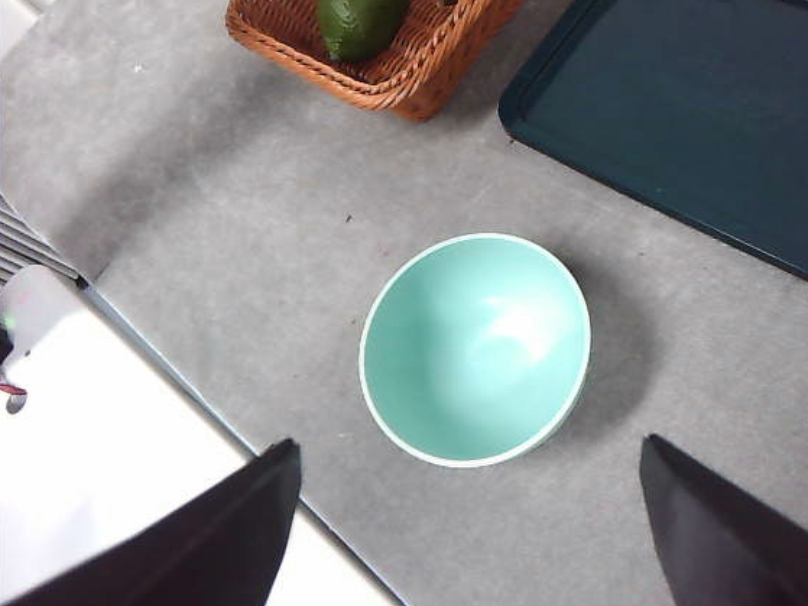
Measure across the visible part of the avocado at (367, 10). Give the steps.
Physical size ≈ 6.3 cm
Opposite edges: (317, 10), (406, 10)
Apparent size = 406 - 317 = 89 px
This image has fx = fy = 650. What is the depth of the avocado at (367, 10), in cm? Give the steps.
Distance = focal length × physical size / apparent size = 650 × 6.3 / 89 = 46.0 cm
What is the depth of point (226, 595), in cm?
9.3
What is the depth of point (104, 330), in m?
0.48
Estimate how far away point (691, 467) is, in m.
0.10
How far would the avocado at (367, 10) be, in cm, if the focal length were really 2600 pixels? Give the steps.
Distance = focal length × physical size / apparent size = 2600 × 6.3 / 89 = 184.0 cm
